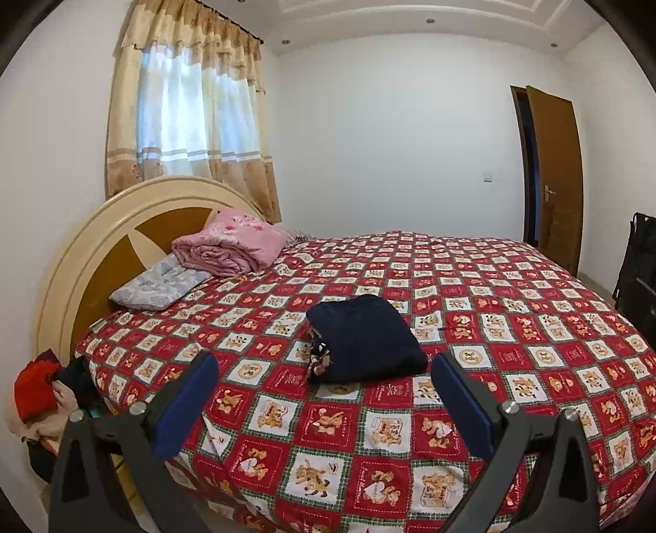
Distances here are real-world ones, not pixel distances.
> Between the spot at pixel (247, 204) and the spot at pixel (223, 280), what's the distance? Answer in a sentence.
The distance of the spot at pixel (247, 204) from the spot at pixel (223, 280) is about 92 cm.
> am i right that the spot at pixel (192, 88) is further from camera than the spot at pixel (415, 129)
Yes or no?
No.
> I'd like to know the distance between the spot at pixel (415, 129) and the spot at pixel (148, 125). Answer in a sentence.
Taking depth into account, the spot at pixel (415, 129) and the spot at pixel (148, 125) are 209 cm apart.
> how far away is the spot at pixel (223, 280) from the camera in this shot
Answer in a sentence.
From the viewpoint of this photo, the spot at pixel (223, 280) is 102 cm away.
